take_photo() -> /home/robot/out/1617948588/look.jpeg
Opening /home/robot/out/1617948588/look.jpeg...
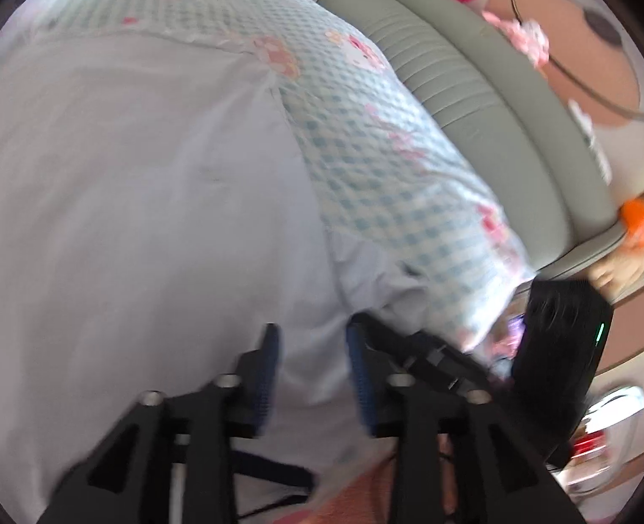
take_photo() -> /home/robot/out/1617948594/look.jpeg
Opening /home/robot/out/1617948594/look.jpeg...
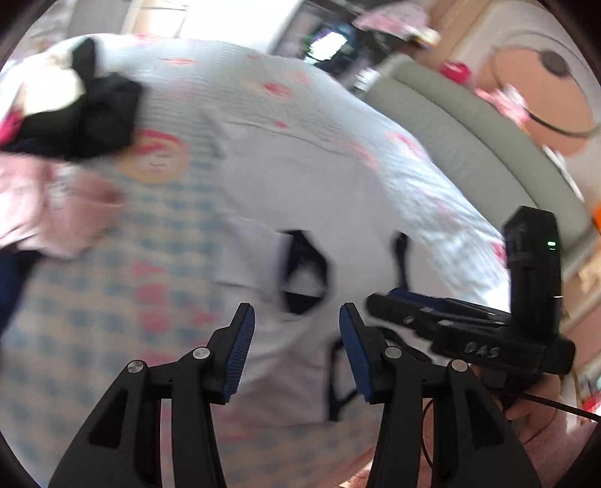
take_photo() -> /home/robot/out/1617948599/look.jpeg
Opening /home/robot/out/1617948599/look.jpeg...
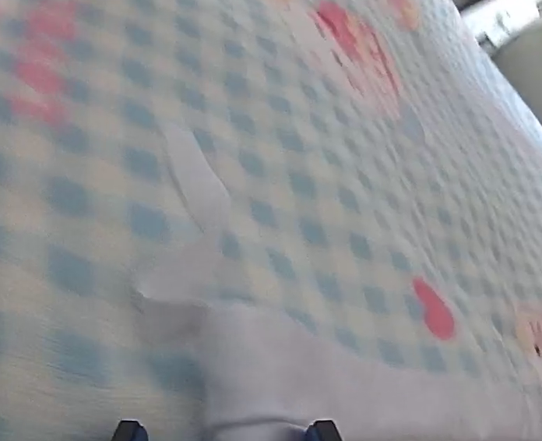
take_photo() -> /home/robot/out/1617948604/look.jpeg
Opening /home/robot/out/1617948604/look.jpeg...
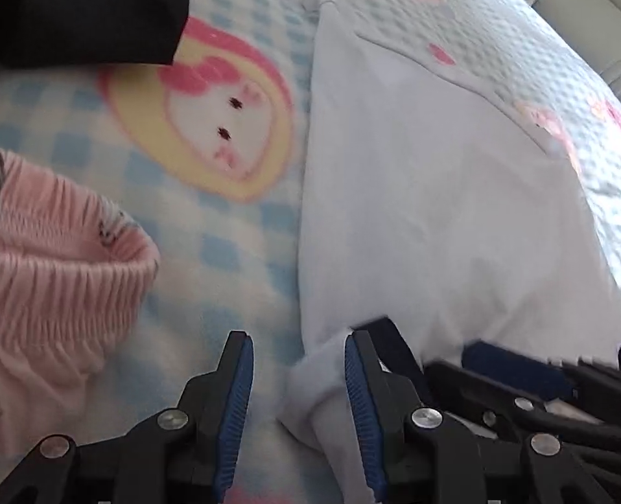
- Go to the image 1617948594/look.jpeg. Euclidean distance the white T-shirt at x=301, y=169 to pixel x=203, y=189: 7.2 in
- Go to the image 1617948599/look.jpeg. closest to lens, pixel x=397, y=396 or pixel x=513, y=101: pixel x=397, y=396
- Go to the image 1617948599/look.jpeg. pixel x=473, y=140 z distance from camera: 21.9 in
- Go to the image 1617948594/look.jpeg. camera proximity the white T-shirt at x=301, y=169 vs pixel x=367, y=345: pixel x=367, y=345
